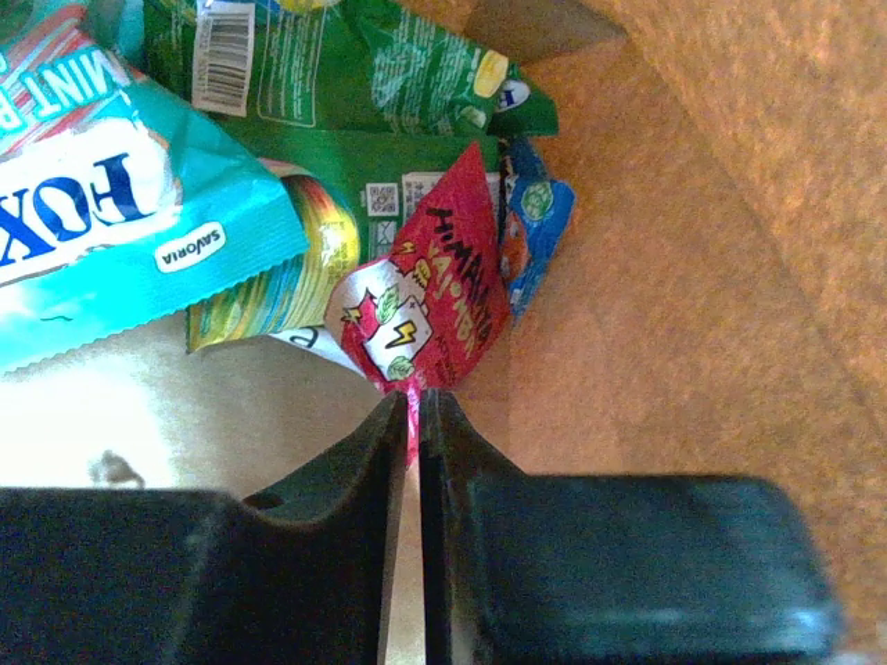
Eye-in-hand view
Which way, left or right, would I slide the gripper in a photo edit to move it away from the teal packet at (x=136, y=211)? Right.
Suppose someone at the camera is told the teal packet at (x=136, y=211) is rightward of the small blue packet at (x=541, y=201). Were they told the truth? No.
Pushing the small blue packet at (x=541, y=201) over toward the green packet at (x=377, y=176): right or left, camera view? Left.
